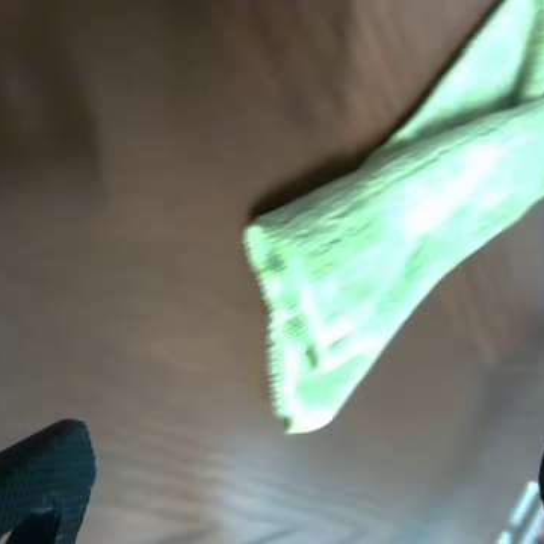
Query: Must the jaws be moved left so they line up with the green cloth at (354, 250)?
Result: No
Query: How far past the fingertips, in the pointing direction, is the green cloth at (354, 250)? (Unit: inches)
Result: 4.7 inches or so.
